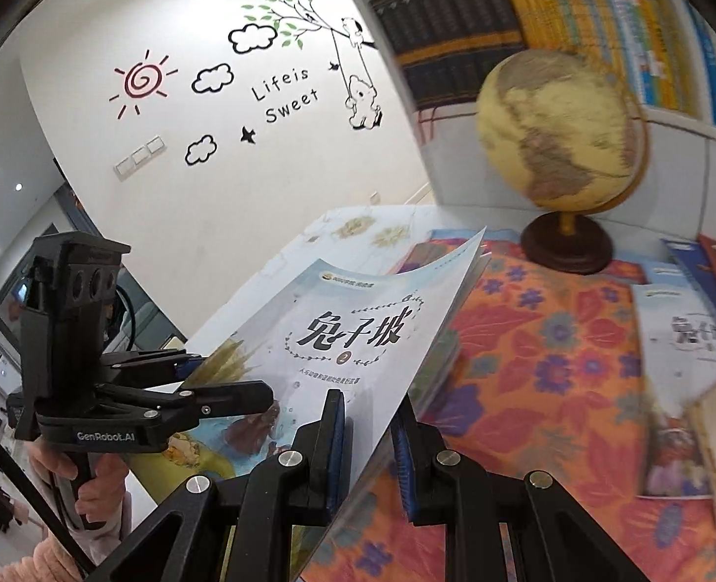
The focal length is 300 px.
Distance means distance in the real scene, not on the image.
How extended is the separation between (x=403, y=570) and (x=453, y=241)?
1.352 ft

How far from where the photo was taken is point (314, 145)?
64.34 inches

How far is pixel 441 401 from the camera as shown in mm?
247

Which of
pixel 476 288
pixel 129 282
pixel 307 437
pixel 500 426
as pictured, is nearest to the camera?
pixel 307 437

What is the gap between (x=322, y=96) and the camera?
1.59 m

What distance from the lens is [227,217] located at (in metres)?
1.35

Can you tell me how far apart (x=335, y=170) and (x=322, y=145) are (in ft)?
0.61

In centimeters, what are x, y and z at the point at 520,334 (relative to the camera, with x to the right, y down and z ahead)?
(15.9, 3.9, 26.4)

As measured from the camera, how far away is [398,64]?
0.41 meters

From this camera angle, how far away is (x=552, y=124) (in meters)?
0.19

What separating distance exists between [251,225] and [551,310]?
1.44m

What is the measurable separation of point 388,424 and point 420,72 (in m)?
0.52

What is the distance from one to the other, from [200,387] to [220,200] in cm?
139.3

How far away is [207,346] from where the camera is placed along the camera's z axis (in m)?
0.51

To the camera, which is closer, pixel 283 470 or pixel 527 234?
pixel 283 470

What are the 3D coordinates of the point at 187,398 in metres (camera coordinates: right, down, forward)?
(-0.085, 0.051, 0.126)

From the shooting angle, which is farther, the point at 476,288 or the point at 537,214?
the point at 537,214

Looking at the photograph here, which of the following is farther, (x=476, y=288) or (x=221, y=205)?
(x=221, y=205)

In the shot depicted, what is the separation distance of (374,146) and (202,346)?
1.88 metres

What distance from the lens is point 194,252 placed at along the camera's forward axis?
126.6 cm

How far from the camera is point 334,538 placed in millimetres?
182

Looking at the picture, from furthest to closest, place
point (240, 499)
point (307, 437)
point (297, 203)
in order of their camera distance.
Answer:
point (297, 203) > point (307, 437) > point (240, 499)

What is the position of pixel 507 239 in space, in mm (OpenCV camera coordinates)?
(213, -78, 395)
